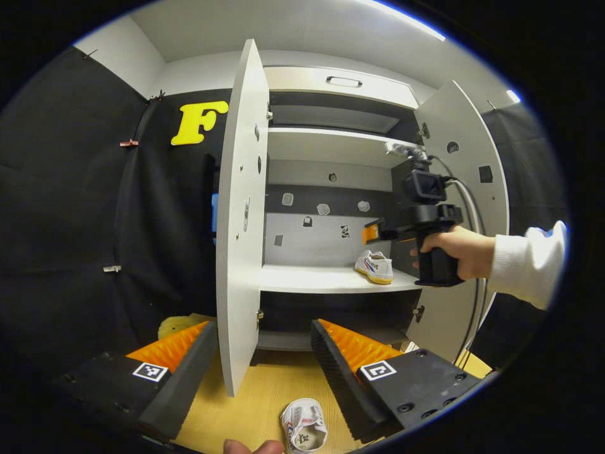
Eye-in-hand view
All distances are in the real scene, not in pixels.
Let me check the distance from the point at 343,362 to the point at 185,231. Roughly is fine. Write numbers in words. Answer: ninety centimetres
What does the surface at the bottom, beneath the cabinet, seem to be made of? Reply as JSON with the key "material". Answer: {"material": "wood or wood-look laminate"}
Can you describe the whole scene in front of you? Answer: I'm facing an open, pale cabinet with shelves, with a white shoe on one shelf and another on the wooden surface below. A hand in a white sleeve holds a black gripper device on the right, and my own orange-tipped gripper jaws are at the bottom. Dark sheets cover the walls on either side, and a large yellow letter hangs on the left.
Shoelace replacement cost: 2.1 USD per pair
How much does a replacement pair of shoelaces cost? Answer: 2.1 USD
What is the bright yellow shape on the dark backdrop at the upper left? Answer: A letter F
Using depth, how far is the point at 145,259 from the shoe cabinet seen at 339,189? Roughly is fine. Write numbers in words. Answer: ninety-four centimetres
